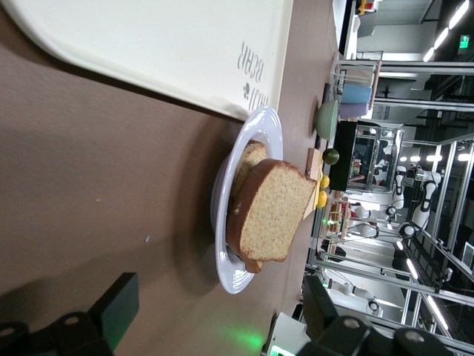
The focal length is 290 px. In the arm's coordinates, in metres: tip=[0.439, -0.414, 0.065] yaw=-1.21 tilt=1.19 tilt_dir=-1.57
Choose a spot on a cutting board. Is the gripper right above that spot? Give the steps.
Cutting board: pixel (211, 55)
Going straight down, the gripper lands at: (124, 259)
Error right in the picture ≈ 0.133 m
Error up in the picture ≈ 0.122 m
Picture right, in the arm's axes = (cos(yaw), sin(yaw)) = (cos(-1.21), sin(-1.21)) = (0.353, -0.936)
Picture up, in the arm's axes = (-sin(yaw), cos(yaw)) = (0.936, 0.353)
Move = error right × picture right + error up × picture up = 0.133 × (0.353, -0.936) + 0.122 × (0.936, 0.353) = (0.161, -0.081) m
Target = tip + move = (0.439, -0.414) + (0.161, -0.081) = (0.600, -0.495) m
Length of the move = √(0.161² + (-0.081)²) = 0.180 m
Lined up (within 0.02 m)? 0.180 ≥ 0.02, so no
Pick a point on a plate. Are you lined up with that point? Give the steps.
Plate: pixel (262, 127)
Going straight down, the gripper lands at: (124, 259)
Error right in the picture ≈ 0.198 m
Error up in the picture ≈ 0.044 m
Picture right, in the arm's axes = (cos(yaw), sin(yaw)) = (cos(-1.21), sin(-1.21)) = (0.353, -0.936)
Picture up, in the arm's axes = (-sin(yaw), cos(yaw)) = (0.936, 0.353)
Move = error right × picture right + error up × picture up = 0.198 × (0.353, -0.936) + 0.044 × (0.936, 0.353) = (0.111, -0.170) m
Target = tip + move = (0.439, -0.414) + (0.111, -0.170) = (0.550, -0.584) m
Length of the move = √(0.111² + (-0.170)²) = 0.203 m
Lined up (within 0.02 m)? 0.203 ≥ 0.02, so no
